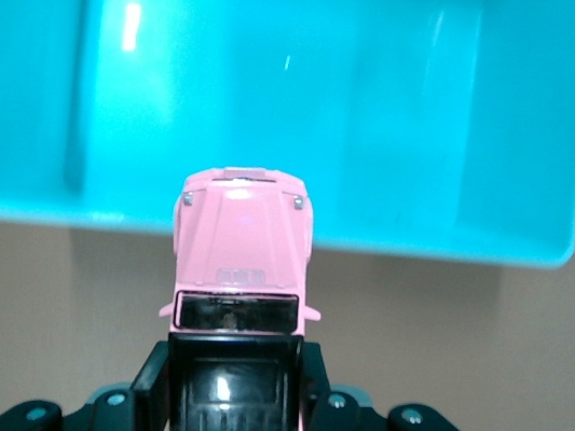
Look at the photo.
Which has the larger depth value, the bin located at 28,93 or the spot at 273,177? I think the bin located at 28,93.
Depth estimate for the spot at 391,376, please. Give it in mm. I'd estimate 326 mm.
The spot at 330,75 is how far from the camera? Give it in mm. It's 312 mm away.
The spot at 10,53 is how far from the camera? Give it in mm. That's 196 mm.
Depth of the spot at 196,301 from the viewer? Give it in mm. The spot at 196,301 sits about 147 mm away.
Tell me the distance between the camera and the spot at 317,1. Give it in mm. Close to 307 mm.
Distance from the spot at 196,301 to the bin located at 28,93? Give it in mm. Just about 163 mm.
Looking at this photo, what's the depth of the spot at 433,56? Give it in mm. It's 328 mm away.
